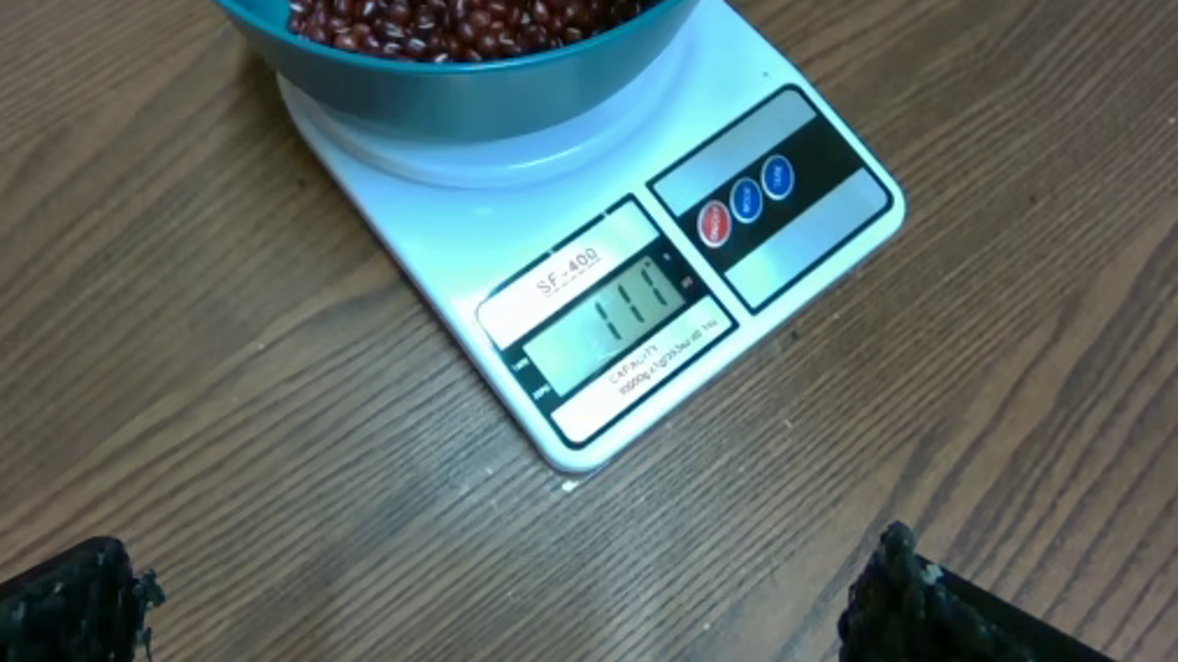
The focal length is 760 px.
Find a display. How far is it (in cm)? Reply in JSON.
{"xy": [612, 317], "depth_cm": 23.8}
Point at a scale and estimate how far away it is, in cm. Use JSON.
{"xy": [612, 242], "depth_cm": 24.4}
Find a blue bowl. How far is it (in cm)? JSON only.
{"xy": [493, 101], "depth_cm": 18.8}
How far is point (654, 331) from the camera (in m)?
0.238
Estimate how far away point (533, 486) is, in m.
0.238
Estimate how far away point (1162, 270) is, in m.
0.262
